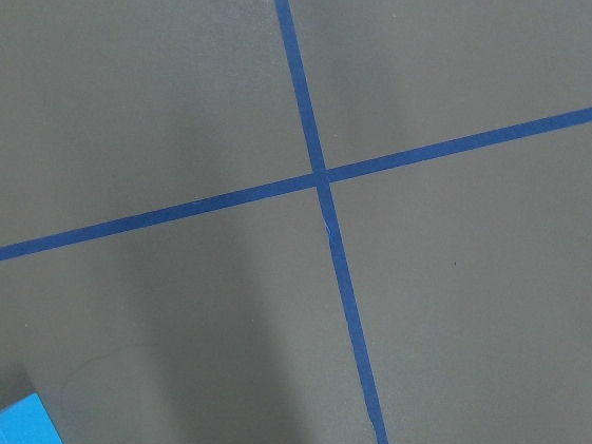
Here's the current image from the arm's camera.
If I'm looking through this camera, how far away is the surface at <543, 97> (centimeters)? About 35.6cm.
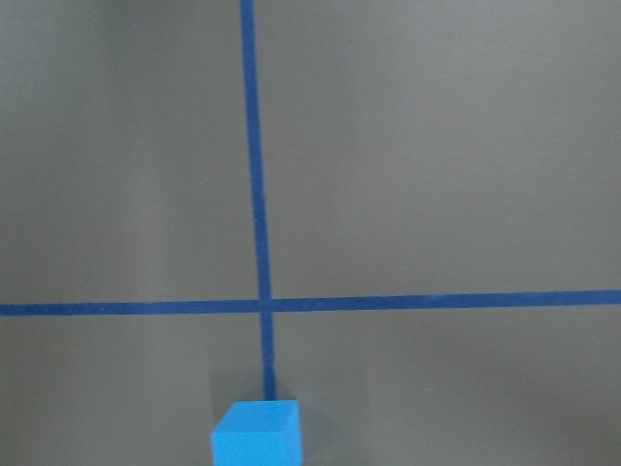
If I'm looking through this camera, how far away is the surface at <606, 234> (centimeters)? About 30.1cm.
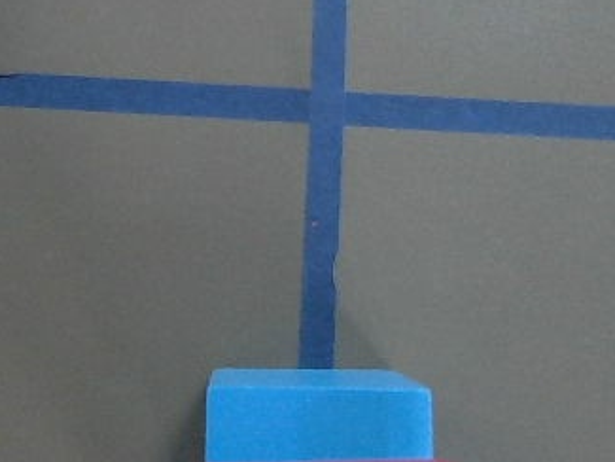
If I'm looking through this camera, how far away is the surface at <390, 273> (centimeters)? About 24.9cm.
